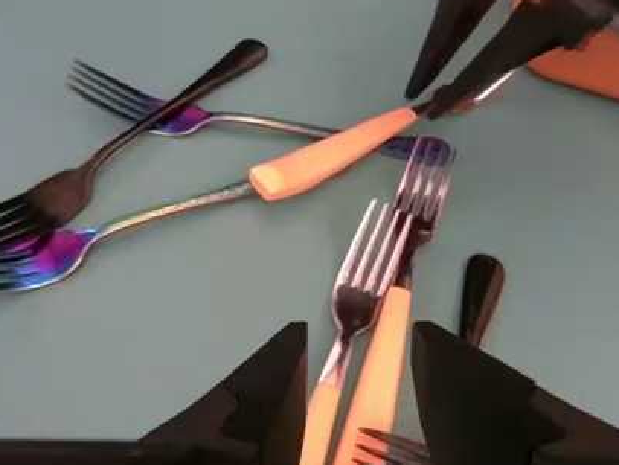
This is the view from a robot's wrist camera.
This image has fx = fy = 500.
The lateral move that lines the hand up with the orange-handled fork at column 331, row 156 is 1 millimeter to the left.
From the hand camera's perspective, the orange-handled fork at column 331, row 156 is offset from the gripper centerline by 17 millimeters up.
